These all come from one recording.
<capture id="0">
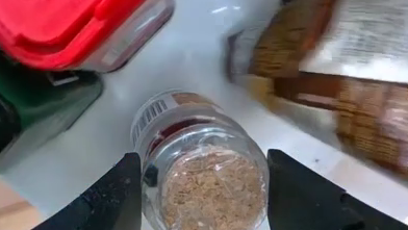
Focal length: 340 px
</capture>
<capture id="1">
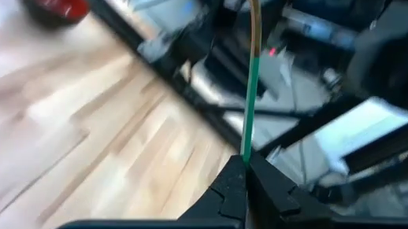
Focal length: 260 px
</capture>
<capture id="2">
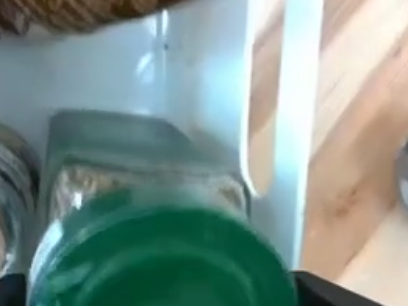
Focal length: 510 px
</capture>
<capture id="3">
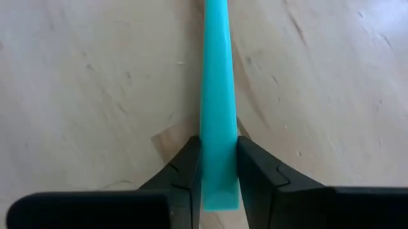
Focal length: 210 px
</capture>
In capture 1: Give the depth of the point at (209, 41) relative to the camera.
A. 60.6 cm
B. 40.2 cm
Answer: A
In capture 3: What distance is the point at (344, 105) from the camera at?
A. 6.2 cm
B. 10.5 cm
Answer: B
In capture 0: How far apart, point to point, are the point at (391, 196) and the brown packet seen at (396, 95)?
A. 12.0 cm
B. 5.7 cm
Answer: A
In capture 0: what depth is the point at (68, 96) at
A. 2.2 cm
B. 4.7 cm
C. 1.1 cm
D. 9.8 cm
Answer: D
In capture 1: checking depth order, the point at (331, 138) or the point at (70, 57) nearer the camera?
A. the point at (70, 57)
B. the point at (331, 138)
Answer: A
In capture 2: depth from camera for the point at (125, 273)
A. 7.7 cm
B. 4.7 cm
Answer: A
